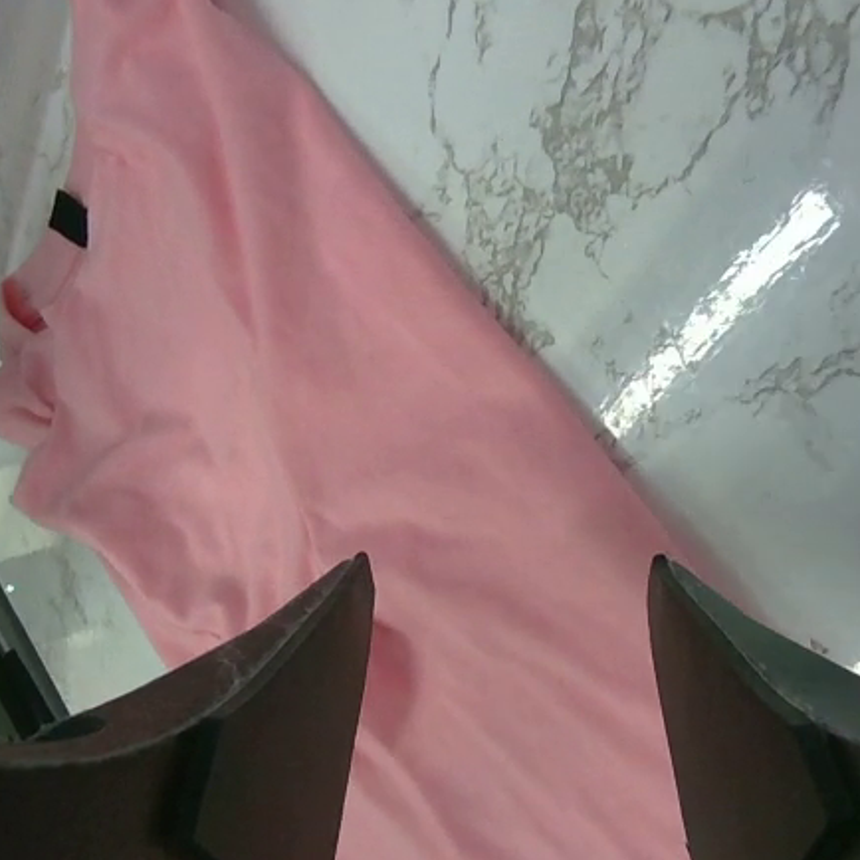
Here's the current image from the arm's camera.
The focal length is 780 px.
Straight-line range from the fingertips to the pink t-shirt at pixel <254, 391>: 0.137m.
